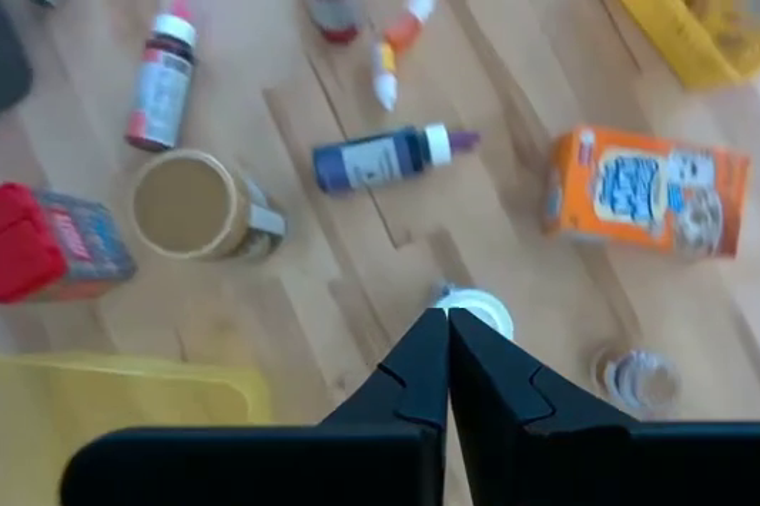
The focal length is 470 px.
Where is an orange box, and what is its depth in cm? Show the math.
Location: (646, 191)
Edges: (551, 176), (743, 208)
Size in pixels = √((743 − 551)² + (208 − 176)²) = 195 px
Real size ≈ 12.8 cm
Depth = focal length × real size / size in pixels = 470 × 12.8 / 195 = 30.9 cm
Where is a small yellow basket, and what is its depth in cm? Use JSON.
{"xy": [719, 37], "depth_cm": 31.7}
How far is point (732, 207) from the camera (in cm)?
30.7
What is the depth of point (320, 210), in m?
0.35
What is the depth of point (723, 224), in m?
0.31
